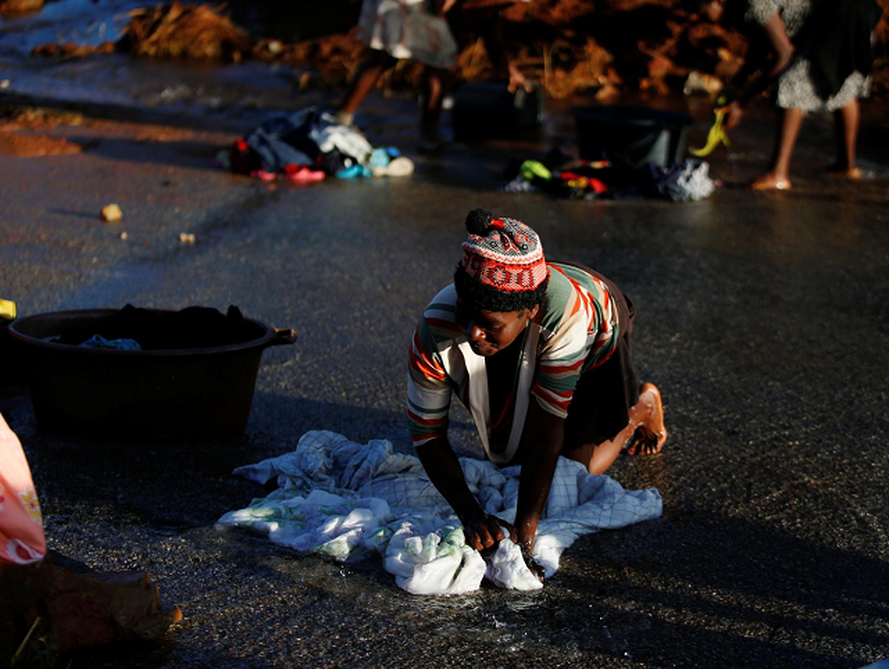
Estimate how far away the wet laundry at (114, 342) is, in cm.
345.0
